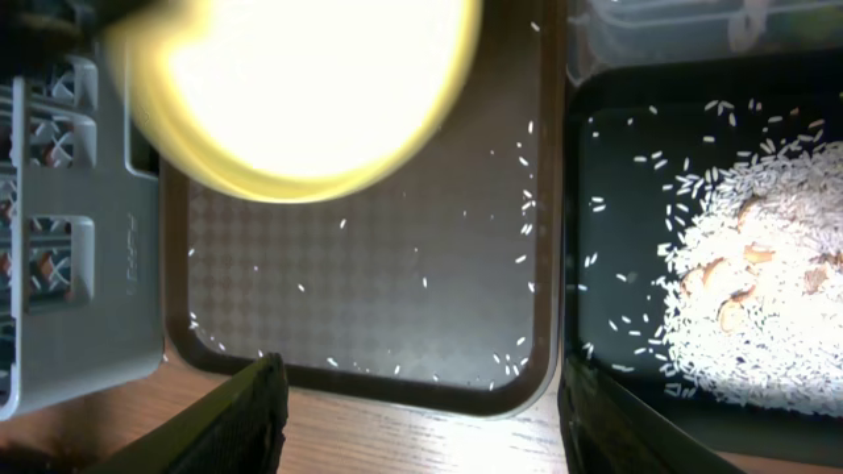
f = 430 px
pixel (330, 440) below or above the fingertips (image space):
below
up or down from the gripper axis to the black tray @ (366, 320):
down
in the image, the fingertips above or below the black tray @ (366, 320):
below
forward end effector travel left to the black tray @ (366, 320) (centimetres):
17
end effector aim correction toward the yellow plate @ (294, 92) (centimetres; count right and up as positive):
[-7, 5]
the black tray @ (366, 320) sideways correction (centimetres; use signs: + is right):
-4
